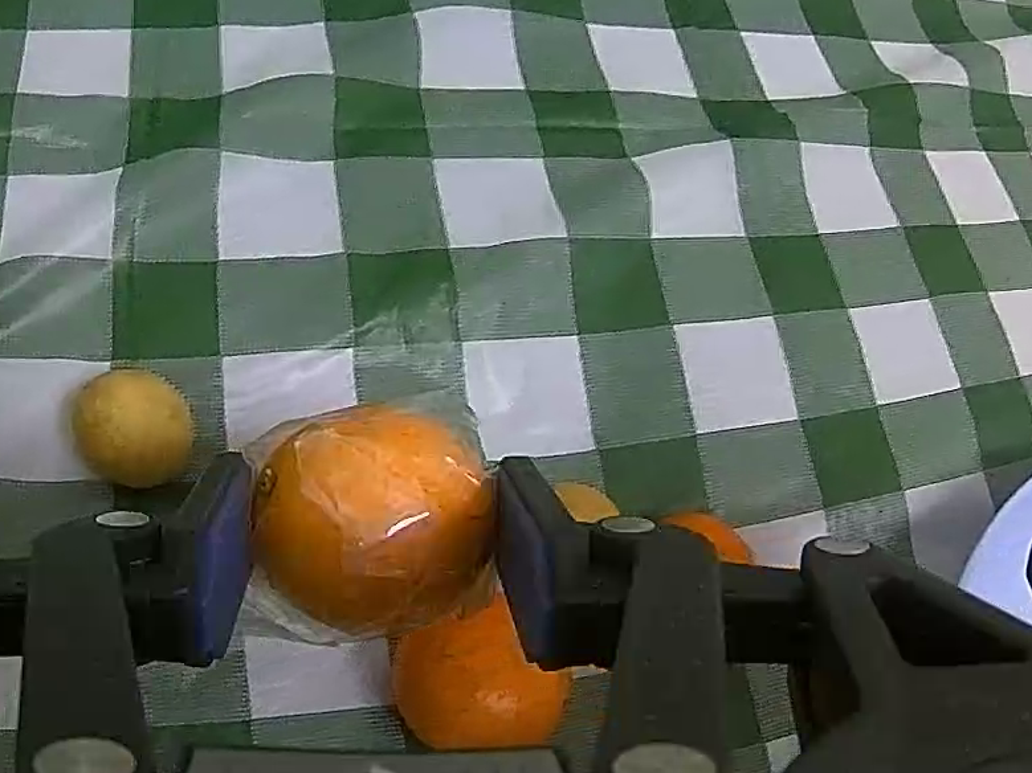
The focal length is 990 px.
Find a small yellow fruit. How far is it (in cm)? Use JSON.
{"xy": [133, 426], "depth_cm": 20.8}
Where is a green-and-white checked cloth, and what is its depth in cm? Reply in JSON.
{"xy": [408, 20], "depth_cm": 30.8}
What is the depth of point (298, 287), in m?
0.252
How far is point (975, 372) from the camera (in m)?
0.264
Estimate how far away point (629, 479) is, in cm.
24.1
